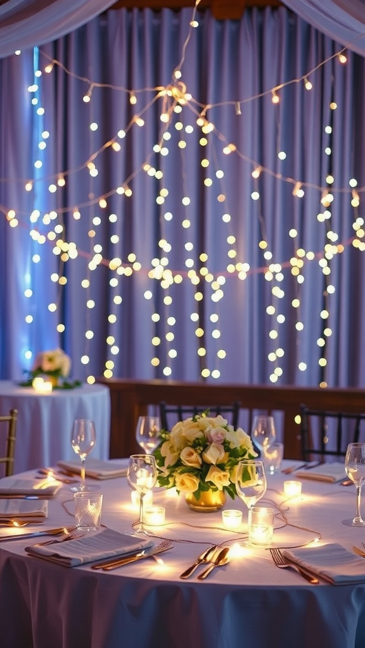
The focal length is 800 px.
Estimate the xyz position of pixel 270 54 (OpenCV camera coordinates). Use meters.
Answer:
(0.60, -1.84, 5.44)

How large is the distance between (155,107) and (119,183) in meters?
0.58

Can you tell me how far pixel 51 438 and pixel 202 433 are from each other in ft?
7.10

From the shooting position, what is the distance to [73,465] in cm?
254

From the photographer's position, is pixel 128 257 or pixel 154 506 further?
pixel 128 257

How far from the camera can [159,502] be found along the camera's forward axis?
2158mm

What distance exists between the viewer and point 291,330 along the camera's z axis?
553cm

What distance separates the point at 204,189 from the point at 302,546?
13.4 ft

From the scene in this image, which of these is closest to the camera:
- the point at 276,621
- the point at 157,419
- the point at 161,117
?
the point at 276,621

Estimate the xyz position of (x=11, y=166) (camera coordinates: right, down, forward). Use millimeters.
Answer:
(-1209, -1110, 5621)

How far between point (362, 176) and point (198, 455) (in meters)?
3.89

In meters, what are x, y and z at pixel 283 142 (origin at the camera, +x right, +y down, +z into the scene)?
(0.70, -1.26, 5.51)

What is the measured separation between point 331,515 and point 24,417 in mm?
2312

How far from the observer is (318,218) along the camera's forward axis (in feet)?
17.9

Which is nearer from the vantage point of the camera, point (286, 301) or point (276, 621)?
point (276, 621)

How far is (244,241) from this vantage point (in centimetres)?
548

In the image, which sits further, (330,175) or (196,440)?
(330,175)

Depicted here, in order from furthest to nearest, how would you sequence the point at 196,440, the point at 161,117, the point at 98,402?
the point at 161,117 > the point at 98,402 > the point at 196,440

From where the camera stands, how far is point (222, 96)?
549 cm

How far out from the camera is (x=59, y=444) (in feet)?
13.3

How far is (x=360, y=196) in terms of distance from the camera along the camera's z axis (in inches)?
215

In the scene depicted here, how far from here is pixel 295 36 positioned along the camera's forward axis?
5.45 m

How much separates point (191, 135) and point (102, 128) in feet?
2.12
